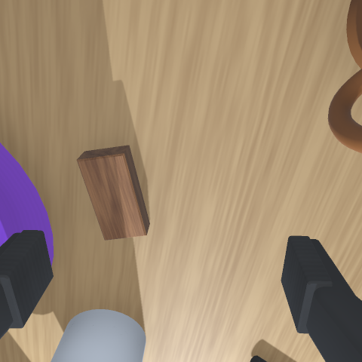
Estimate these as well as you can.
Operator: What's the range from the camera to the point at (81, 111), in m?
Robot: 0.197 meters
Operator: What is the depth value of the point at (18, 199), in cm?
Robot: 21.3 centimeters
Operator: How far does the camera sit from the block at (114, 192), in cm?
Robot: 20.2 centimeters
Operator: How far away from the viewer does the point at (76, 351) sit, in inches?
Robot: 9.4 inches
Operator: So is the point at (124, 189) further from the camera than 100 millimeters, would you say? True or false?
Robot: true
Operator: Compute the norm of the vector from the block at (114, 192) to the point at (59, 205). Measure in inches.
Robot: 2.0 inches
